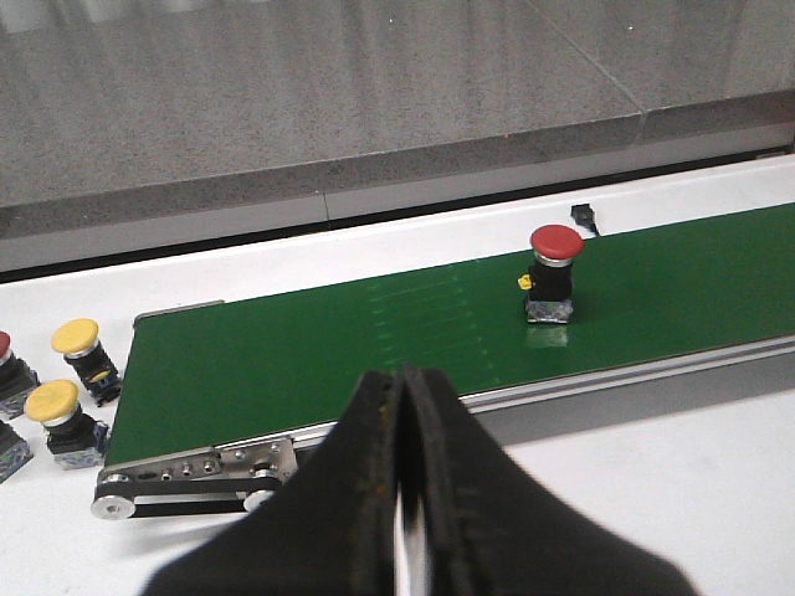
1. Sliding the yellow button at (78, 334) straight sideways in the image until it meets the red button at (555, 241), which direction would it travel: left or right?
Right
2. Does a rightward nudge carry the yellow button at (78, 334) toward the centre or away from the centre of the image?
Toward the centre
